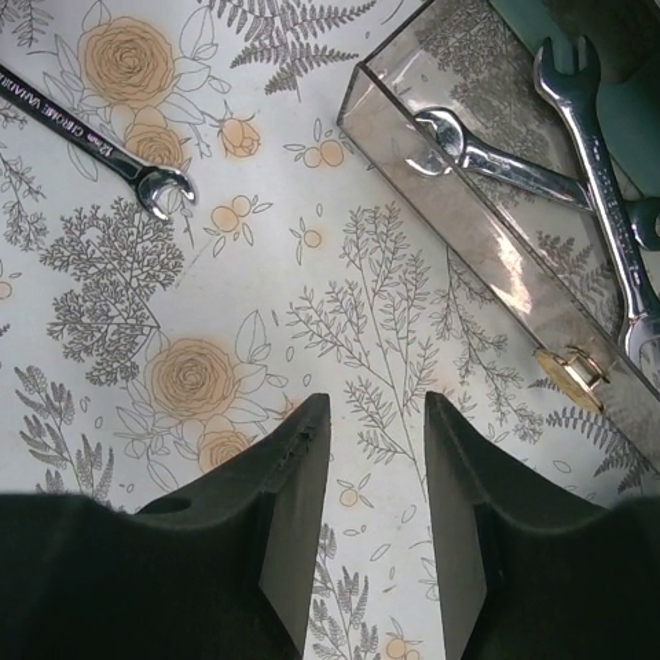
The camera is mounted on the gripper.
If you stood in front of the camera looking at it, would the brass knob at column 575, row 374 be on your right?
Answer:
no
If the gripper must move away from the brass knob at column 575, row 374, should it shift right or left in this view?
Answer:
left
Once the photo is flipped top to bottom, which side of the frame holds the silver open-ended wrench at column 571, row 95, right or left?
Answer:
right
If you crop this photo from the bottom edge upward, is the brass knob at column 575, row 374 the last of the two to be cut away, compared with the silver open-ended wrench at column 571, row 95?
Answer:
no
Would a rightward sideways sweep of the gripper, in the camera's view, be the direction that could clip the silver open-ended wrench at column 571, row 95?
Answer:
yes
